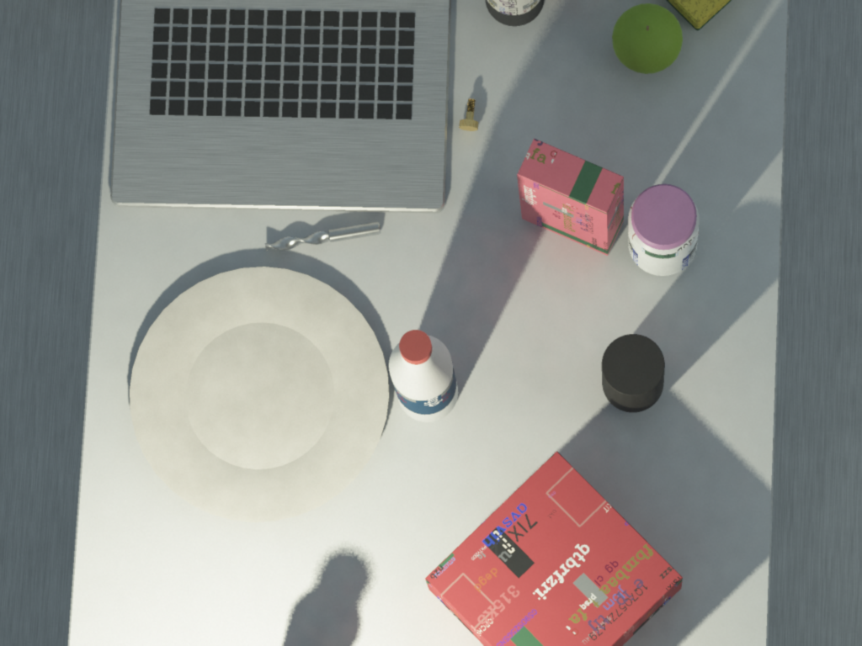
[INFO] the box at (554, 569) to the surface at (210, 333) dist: 0.43 meters
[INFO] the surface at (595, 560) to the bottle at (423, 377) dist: 0.24 meters
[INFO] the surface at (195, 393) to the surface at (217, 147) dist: 0.25 meters
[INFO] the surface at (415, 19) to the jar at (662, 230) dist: 0.36 meters
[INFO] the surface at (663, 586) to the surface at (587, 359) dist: 0.26 meters
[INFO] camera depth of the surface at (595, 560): 3.60 meters
